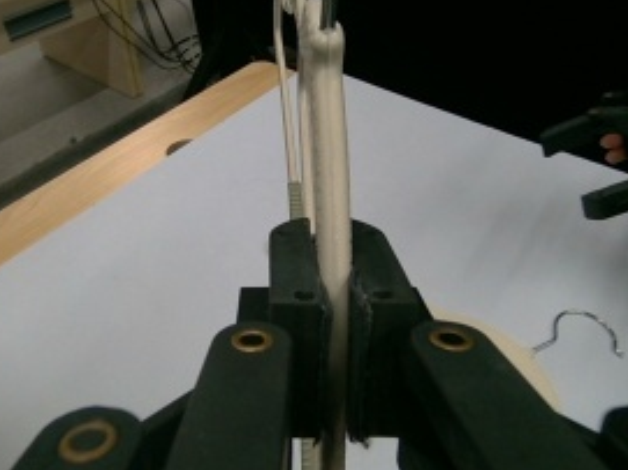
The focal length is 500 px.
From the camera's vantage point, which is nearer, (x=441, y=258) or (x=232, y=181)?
(x=441, y=258)

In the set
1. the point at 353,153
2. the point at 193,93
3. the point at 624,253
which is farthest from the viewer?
the point at 193,93

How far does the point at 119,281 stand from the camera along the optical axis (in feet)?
1.443

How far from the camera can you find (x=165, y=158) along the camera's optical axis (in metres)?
0.565

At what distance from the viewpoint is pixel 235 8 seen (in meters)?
1.432

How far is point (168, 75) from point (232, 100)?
51.43 inches

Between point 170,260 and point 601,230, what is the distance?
41.9 cm

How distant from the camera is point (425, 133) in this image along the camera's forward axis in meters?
0.624

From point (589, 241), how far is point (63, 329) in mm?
488

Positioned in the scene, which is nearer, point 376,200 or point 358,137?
point 376,200

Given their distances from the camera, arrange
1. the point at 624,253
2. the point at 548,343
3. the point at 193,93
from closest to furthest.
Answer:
the point at 548,343, the point at 624,253, the point at 193,93

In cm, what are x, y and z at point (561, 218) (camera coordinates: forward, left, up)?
(52.6, -24.7, 1.6)

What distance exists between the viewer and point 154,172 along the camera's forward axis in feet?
1.795

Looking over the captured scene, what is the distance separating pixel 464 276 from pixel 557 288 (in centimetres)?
7.9

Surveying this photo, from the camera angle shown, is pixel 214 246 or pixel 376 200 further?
pixel 376 200

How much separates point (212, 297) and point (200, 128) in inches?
11.29

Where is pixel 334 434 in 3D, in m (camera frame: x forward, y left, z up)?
(0.086, -0.003, -0.034)

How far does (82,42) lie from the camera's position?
172.1cm

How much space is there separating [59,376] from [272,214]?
245mm

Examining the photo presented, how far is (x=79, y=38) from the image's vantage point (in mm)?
1715

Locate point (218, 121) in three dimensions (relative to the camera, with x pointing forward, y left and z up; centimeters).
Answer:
(65.1, 12.6, 14.9)

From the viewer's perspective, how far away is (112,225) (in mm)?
488

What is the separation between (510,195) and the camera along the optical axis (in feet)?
1.795
